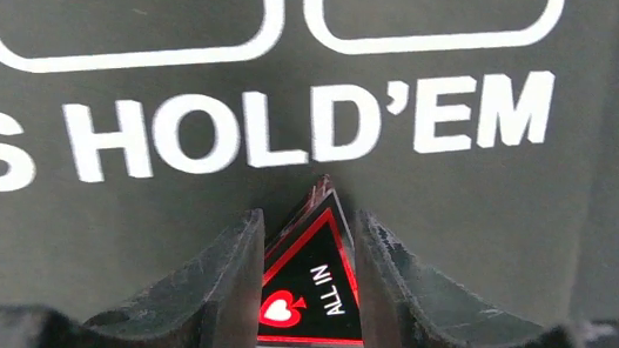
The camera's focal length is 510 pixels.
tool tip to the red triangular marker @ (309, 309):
23mm
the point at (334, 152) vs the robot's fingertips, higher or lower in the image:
higher
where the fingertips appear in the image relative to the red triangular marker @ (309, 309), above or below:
above
